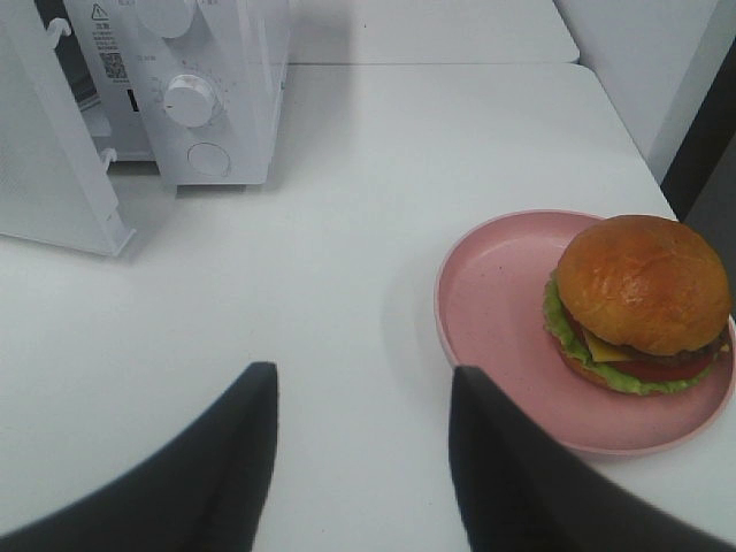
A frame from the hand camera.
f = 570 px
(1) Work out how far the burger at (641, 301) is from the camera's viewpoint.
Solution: 33.4 cm, roughly.
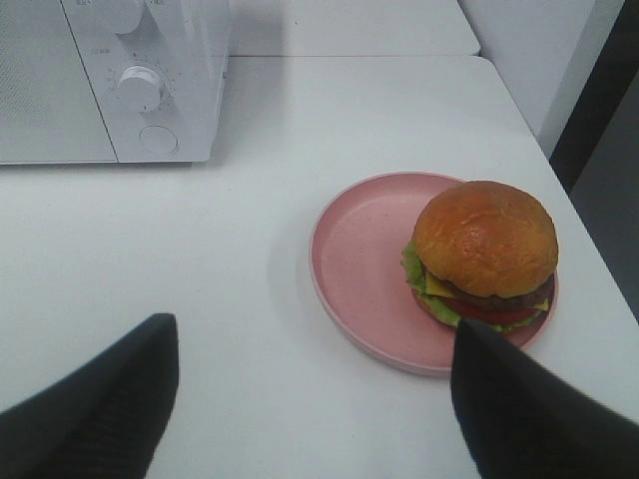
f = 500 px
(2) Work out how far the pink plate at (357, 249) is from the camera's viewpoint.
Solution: 45.8 cm, roughly.
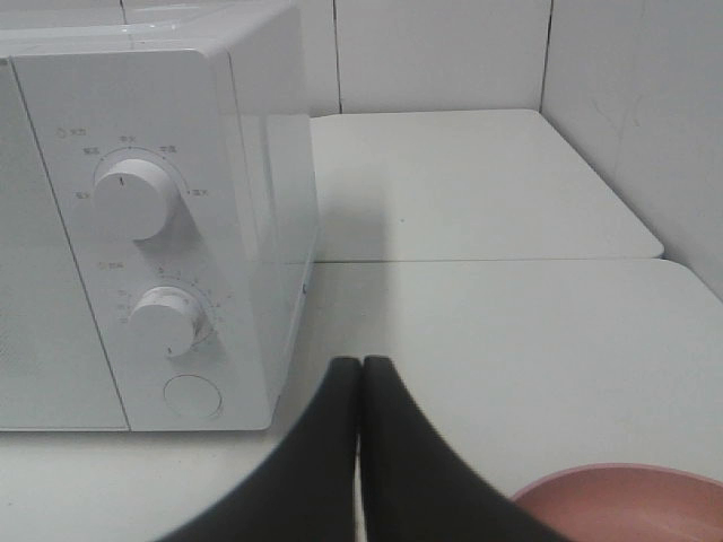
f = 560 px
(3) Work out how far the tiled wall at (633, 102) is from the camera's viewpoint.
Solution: 65.9 cm, roughly.
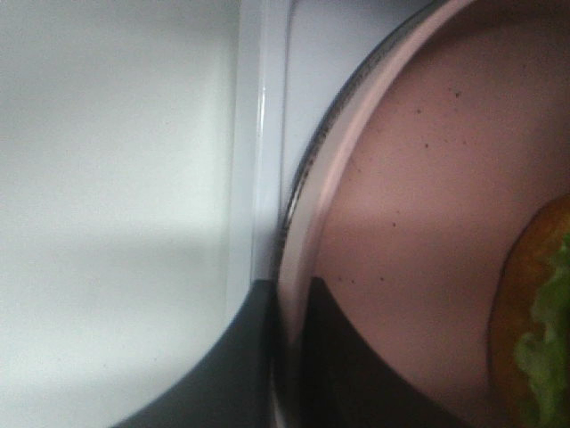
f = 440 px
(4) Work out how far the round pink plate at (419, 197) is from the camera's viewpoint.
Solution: 13.8 cm, roughly.
